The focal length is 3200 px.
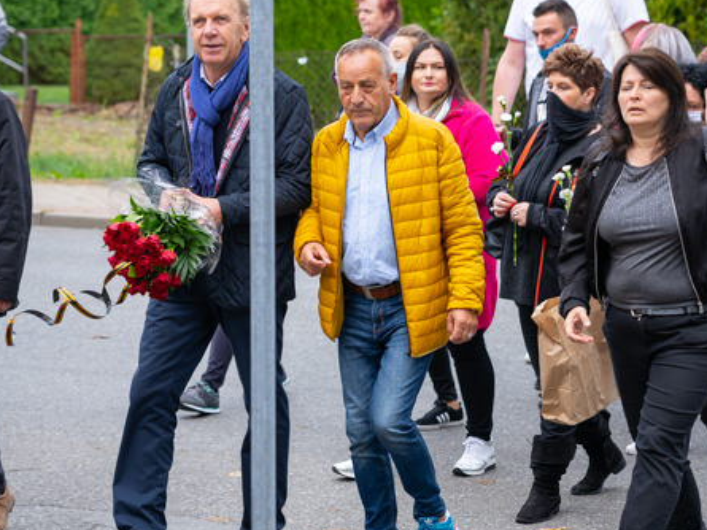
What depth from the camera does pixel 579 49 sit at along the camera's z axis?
14.0 meters

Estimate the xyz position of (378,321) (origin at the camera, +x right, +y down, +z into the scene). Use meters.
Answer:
(0.09, 0.21, 11.65)

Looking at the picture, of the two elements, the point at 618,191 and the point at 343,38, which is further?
the point at 343,38

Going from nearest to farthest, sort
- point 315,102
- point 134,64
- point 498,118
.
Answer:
point 498,118 → point 315,102 → point 134,64

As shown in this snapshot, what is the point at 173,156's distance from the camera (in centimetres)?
1231

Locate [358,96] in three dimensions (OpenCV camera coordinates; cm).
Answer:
(2, -61, 1154)

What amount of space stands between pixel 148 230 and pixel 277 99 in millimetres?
897

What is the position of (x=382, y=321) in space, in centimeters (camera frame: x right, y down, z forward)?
(10, 21, 1165)

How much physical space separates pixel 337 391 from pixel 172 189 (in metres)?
6.65

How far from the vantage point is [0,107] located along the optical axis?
12.4 m

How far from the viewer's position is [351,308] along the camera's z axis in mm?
11794

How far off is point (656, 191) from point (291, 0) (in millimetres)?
38933

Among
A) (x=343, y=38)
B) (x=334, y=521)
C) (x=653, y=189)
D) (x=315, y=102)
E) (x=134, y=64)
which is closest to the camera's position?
(x=653, y=189)

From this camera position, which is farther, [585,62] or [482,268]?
[585,62]

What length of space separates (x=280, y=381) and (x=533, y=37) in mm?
7348

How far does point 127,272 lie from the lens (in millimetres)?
11425

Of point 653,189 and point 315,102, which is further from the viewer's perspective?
point 315,102

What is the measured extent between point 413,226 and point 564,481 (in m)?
3.52

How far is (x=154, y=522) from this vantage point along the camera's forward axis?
39.3 feet

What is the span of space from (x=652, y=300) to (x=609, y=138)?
2.24 feet

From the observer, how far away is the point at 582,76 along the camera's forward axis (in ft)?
45.1

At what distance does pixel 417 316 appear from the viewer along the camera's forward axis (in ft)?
37.8

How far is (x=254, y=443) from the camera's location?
27.1 ft
